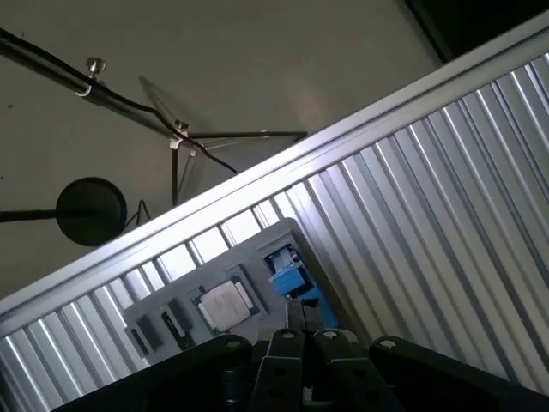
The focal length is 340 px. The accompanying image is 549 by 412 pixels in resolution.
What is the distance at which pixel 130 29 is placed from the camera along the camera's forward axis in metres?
1.18

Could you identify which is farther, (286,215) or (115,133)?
(115,133)

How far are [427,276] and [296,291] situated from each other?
0.708 feet

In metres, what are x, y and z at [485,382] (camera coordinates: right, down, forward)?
(0.058, 0.047, 0.092)

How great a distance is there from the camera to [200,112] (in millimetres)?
1186

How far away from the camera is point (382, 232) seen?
355 mm

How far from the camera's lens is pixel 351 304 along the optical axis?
35.6 centimetres

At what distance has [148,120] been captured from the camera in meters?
1.19

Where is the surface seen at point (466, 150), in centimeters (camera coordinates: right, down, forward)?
(20.2, -6.3, 35.4)

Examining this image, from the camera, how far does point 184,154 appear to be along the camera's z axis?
115.8 centimetres

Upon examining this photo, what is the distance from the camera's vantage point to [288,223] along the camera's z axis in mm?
350

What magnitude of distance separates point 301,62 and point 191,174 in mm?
546

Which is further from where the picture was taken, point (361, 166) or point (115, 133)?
point (115, 133)

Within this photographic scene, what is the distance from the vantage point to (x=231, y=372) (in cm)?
10.9

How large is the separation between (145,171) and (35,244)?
1.607 ft

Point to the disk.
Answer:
[290, 279]

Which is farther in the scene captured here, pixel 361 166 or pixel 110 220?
pixel 110 220

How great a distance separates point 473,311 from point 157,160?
108.4 centimetres
